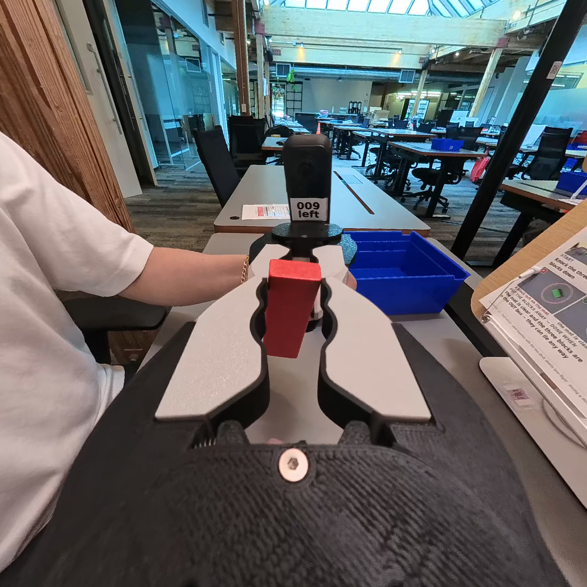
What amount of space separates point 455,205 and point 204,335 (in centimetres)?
464.9

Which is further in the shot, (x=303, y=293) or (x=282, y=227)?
(x=282, y=227)

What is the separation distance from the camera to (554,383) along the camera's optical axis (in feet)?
0.876

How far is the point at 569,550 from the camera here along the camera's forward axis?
24.0cm

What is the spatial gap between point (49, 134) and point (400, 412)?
93.2cm

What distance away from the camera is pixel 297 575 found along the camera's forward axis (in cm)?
3.8

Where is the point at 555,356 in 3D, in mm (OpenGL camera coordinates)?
(297, -71, -279)

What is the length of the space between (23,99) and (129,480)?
0.912 metres

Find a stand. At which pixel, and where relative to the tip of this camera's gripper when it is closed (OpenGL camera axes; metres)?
[540, 317], offset (0.309, -0.038, -0.164)

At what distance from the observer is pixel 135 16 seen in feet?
11.932

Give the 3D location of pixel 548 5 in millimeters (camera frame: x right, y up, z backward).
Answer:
(4694, 5301, -4526)

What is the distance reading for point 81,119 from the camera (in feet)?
2.191

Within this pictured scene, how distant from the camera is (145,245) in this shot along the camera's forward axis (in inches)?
15.05

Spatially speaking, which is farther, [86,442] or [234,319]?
[234,319]

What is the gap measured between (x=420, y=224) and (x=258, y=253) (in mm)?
866

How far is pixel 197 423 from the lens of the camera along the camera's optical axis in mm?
62

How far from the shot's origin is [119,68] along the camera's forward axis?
3.318m

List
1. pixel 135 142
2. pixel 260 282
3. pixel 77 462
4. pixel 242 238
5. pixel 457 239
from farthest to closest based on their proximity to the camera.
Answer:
pixel 135 142, pixel 457 239, pixel 242 238, pixel 260 282, pixel 77 462

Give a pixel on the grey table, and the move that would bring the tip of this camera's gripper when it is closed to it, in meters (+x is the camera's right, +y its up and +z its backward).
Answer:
(445, 340), offset (0.286, -0.096, -0.319)
